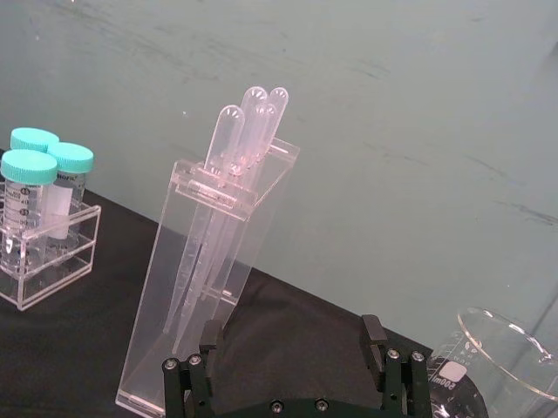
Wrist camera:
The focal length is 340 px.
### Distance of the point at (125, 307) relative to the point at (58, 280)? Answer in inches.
2.6 inches

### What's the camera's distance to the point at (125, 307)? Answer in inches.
12.8 inches.

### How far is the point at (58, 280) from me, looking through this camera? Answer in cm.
The camera is 31.7 centimetres from the point at (58, 280).

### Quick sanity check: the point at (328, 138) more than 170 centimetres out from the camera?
no

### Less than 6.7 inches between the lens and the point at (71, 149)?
no

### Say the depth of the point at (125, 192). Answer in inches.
About 35.5 inches.

